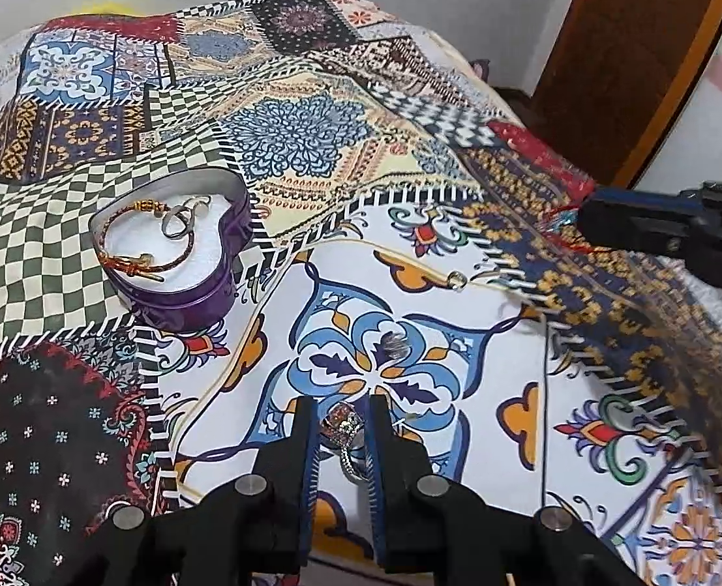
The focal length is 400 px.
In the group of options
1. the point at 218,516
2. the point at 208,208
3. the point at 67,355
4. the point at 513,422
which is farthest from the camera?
the point at 208,208

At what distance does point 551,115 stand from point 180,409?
7.241 feet

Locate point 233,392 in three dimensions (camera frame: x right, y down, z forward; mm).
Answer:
(-57, 45, 169)

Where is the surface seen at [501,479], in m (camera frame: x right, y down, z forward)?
(0.051, 0.066, 0.126)

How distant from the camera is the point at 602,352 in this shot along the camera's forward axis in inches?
6.95

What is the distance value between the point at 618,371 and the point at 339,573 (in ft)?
0.51

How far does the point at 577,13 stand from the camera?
142.2 centimetres

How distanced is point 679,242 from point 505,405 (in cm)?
9.3

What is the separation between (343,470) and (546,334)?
11.9 cm

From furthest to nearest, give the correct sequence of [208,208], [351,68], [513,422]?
[351,68], [208,208], [513,422]

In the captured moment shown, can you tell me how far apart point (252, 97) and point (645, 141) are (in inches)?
46.43

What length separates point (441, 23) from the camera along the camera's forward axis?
56.73 inches

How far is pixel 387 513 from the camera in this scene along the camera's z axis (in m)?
0.07

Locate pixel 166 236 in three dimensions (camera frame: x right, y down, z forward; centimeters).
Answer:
(-11.0, -3.3, 20.8)

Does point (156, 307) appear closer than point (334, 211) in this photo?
Yes

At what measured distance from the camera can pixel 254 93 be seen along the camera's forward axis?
350 millimetres

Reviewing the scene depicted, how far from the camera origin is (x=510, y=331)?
0.598 ft

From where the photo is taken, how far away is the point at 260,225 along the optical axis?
0.25 metres

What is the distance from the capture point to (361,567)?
10.4cm

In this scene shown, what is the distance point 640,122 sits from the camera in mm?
1309

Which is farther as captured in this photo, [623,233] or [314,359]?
[314,359]

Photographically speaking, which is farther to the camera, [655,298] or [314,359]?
[655,298]

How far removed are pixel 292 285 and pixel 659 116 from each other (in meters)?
1.25
